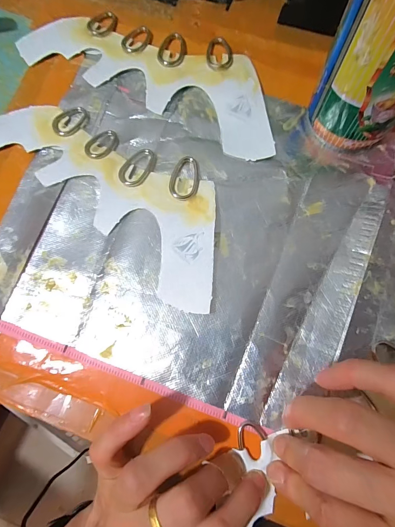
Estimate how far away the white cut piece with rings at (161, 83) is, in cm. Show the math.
Opposite edges: (18, 39), (275, 154)
True span: about 22.1 cm
Span in pixels = sqrt((275 - 18)^2 + (154 - 39)^2) = 282 px
Focal length: about 300 px
Depth = focal length * true span / span in pixels = 300 * 22.1 / 282 = 23.5 cm
